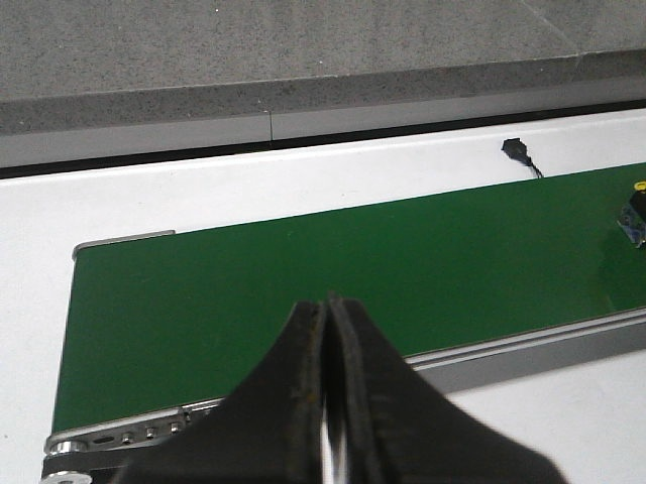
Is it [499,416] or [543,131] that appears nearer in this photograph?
[499,416]

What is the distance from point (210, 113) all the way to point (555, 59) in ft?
1.324

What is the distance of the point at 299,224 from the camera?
1.383ft

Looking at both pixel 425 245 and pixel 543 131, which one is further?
pixel 543 131

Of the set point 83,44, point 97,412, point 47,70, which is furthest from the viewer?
point 83,44

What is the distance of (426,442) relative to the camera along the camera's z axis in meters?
0.061

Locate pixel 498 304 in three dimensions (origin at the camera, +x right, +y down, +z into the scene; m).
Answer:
(0.129, 0.062, 0.367)

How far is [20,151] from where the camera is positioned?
545 mm

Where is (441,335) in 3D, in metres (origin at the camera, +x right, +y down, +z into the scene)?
(0.083, 0.081, 0.349)

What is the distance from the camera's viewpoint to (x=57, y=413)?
30.5cm

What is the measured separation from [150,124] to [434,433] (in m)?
0.543

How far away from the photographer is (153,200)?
0.536m

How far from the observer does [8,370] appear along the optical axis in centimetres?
39.7

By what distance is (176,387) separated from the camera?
0.319 metres

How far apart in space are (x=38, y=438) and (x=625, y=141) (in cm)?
69.4

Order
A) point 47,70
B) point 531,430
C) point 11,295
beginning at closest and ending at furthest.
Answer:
point 531,430 < point 11,295 < point 47,70

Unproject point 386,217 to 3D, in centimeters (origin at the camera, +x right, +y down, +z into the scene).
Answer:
(5.4, -0.2, 42.9)

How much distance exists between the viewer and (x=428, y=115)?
0.622 meters

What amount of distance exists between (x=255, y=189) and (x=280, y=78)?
12.3cm

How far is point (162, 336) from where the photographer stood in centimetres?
34.5

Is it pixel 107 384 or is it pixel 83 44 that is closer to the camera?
pixel 107 384

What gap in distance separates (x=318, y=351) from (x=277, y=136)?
0.524m

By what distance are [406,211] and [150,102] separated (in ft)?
0.964
